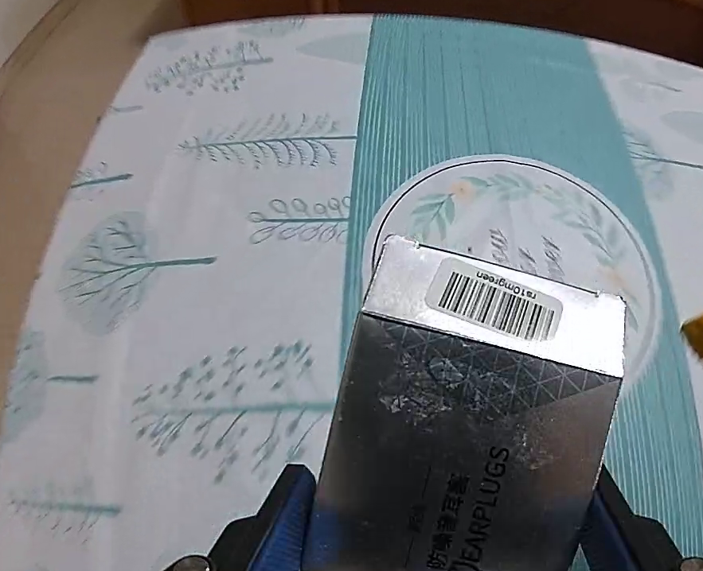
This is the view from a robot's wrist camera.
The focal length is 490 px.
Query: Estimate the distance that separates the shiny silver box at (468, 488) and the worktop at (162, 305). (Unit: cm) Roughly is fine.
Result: 26 centimeters
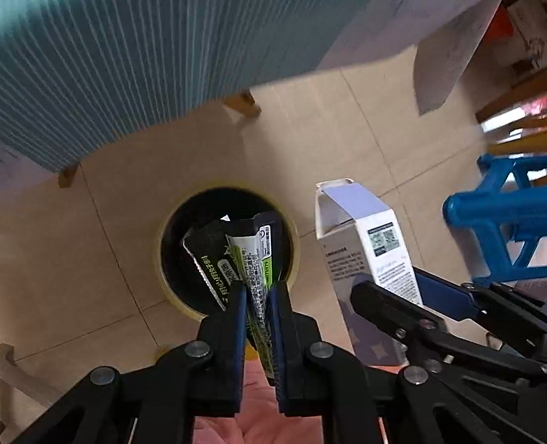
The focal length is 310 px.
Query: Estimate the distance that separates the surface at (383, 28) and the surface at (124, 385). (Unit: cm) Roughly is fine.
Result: 27 centimeters
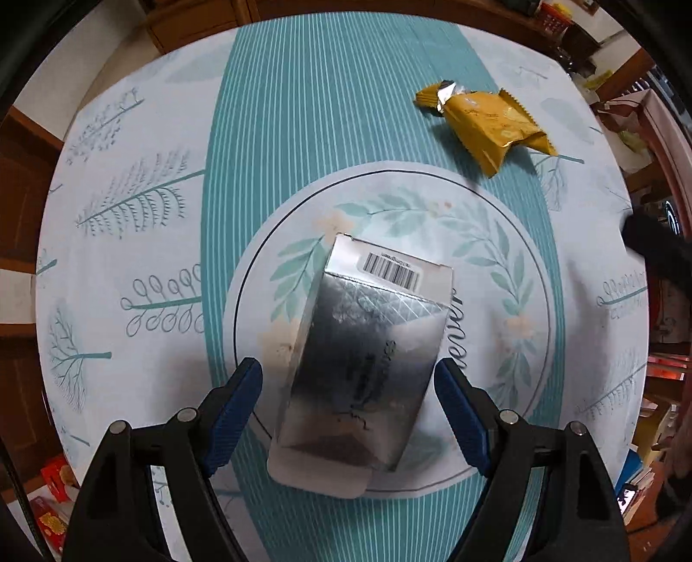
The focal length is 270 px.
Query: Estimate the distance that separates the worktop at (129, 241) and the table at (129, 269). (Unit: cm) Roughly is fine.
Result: 2 centimeters
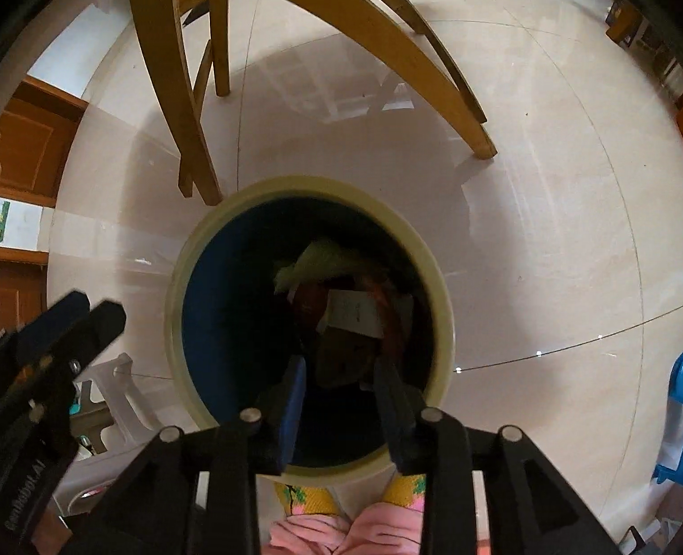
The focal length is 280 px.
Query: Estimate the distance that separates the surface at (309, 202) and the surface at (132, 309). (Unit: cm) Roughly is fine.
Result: 65 centimeters
